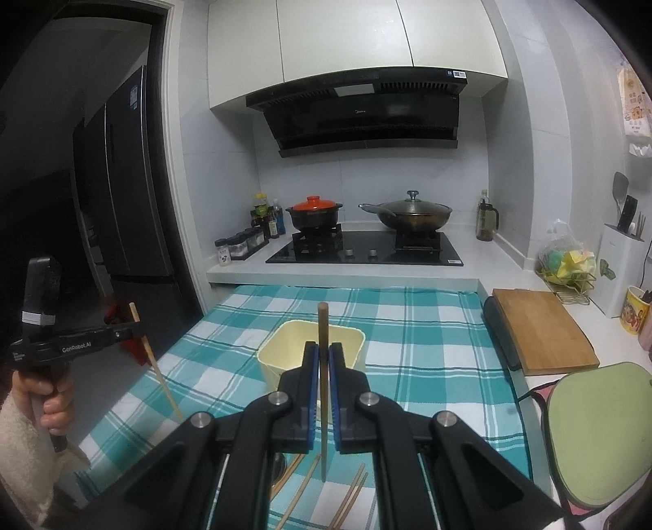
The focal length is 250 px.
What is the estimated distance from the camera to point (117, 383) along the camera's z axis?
132.5 centimetres

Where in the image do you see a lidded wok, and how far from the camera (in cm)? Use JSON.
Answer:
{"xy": [413, 214], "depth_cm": 81.1}

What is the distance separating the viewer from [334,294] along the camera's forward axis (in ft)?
2.58

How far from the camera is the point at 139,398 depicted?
0.43 m

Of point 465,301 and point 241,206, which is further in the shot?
point 241,206

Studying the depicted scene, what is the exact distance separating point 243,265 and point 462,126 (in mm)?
1224

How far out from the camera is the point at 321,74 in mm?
687

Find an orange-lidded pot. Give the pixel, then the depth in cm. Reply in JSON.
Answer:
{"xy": [313, 214], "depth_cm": 98.9}

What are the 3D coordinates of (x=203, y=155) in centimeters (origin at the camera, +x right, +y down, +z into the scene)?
(-49.9, -53.8, 87.9)

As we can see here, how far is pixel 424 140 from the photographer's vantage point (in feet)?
3.22

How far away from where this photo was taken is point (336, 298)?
76.9 cm

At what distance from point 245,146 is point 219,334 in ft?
3.33

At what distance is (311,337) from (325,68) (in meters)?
0.91

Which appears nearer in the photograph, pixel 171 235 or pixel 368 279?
pixel 368 279

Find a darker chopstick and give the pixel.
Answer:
(323, 338)

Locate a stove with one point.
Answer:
(366, 249)

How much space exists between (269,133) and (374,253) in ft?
3.01

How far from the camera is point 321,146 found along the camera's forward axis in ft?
3.60

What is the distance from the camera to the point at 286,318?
2.307ft

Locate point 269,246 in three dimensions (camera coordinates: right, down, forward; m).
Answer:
(-0.253, -0.175, 1.192)

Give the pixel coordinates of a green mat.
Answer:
[599, 431]

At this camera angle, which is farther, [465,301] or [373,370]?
[465,301]

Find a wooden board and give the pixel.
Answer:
(542,325)
